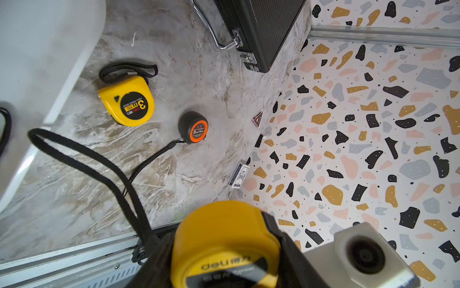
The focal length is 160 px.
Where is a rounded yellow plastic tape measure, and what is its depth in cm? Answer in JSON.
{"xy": [226, 249], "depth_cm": 7.0}
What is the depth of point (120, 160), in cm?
25.8
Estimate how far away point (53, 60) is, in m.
0.165
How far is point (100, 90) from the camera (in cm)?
19.3
